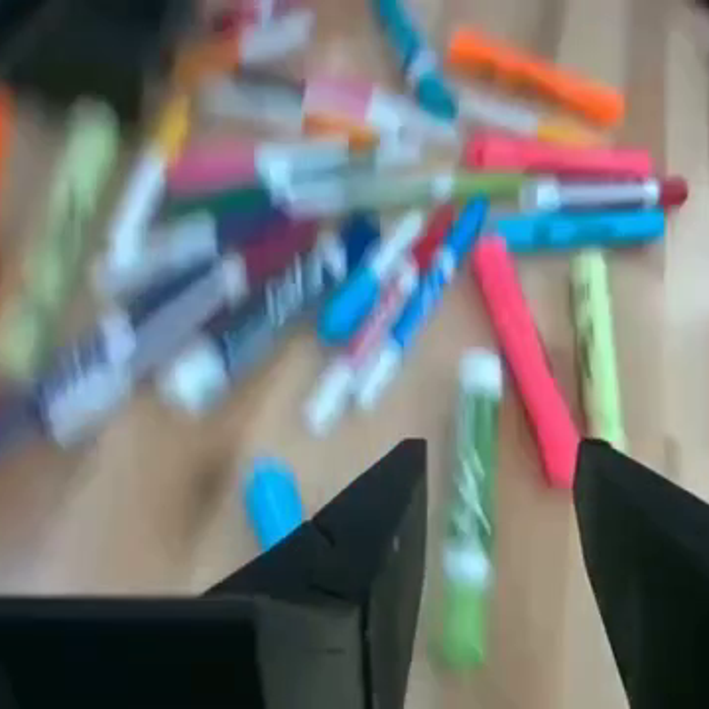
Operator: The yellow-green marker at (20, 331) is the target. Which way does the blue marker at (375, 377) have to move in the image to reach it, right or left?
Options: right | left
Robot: left
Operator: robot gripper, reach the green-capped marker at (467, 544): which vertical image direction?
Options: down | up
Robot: down
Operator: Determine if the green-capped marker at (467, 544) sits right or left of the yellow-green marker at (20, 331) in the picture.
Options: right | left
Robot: right
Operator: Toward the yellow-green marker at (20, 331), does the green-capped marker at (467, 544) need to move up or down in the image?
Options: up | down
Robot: up
